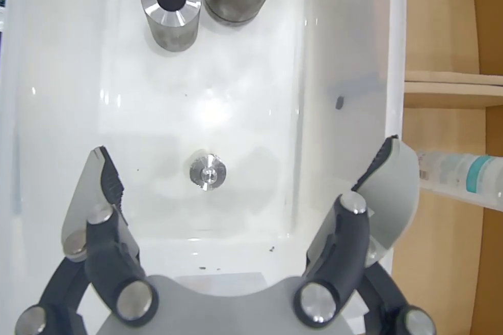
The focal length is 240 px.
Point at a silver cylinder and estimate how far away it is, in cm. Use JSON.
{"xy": [170, 9], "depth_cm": 15.4}
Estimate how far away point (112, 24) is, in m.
0.192
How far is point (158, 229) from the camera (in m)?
0.202
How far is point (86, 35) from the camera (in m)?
0.179
